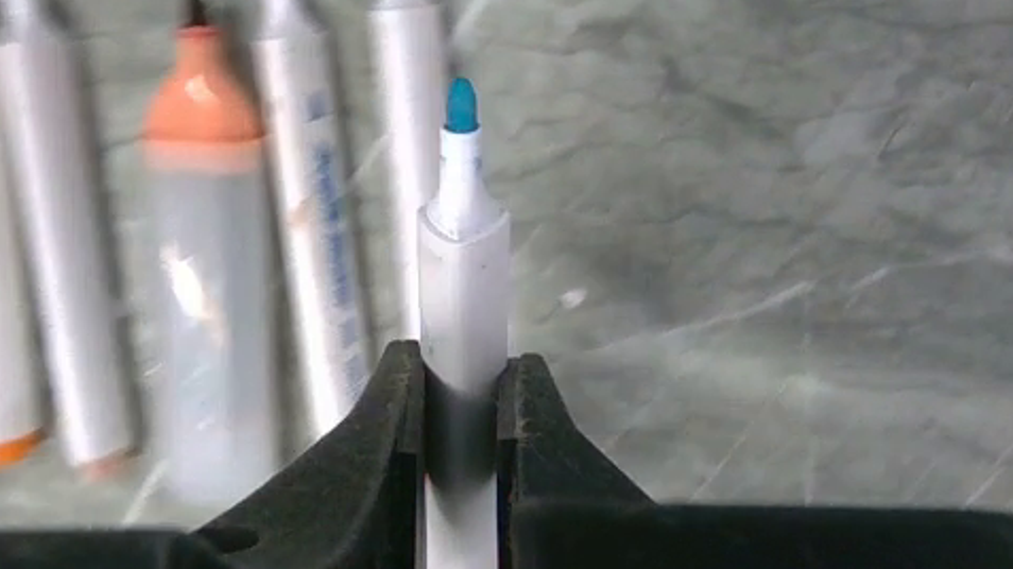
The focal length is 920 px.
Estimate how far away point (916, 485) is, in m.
0.192
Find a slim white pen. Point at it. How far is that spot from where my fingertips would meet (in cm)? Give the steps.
Where the fingertips would meet: at (479, 377), depth ≈ 14.9 cm
Slim white pen: at (32, 54), depth ≈ 17.3 cm
Ahead = object depth - fingertip depth = 17.3 - 14.9 = 2.4 cm
Right of the fingertips ≈ -8.5 cm
Down from the fingertips ≈ -5.8 cm
Straight-line distance = √(ahead² + right² + down²) = √(2.4² + (-8.5)² + (-5.8)²) = 10.6 cm
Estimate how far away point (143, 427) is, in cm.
20.3
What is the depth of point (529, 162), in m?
0.178
